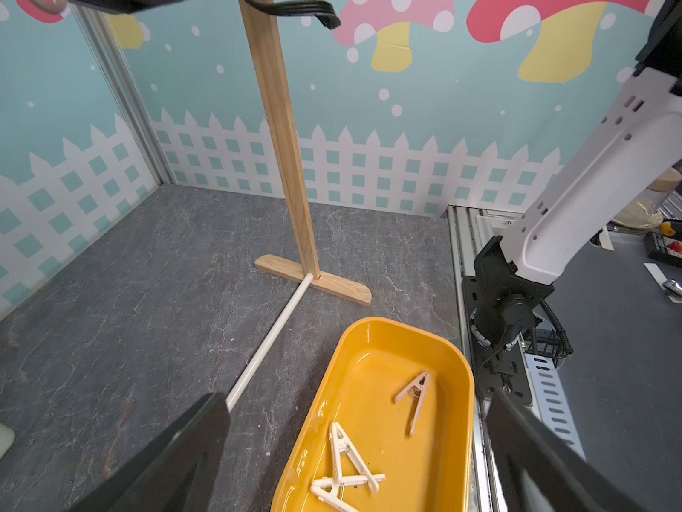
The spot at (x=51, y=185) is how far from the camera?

54.5 cm

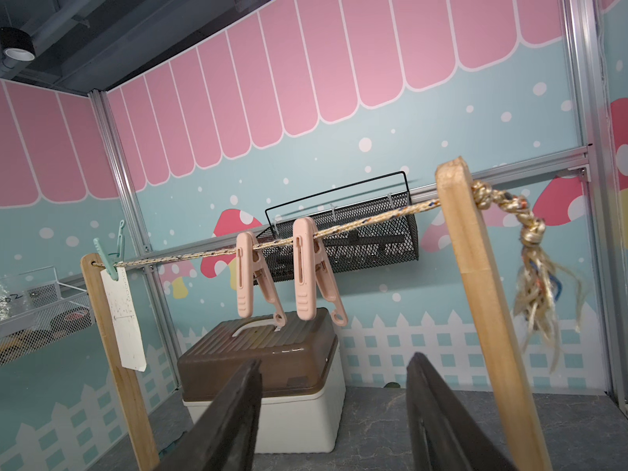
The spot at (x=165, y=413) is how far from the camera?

80.4 cm

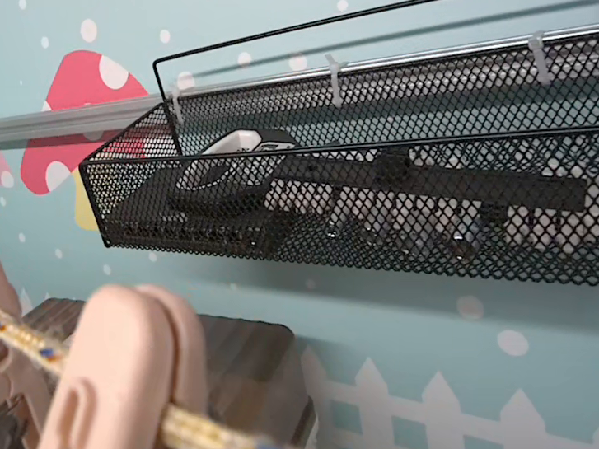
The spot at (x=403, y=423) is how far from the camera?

64.2 cm

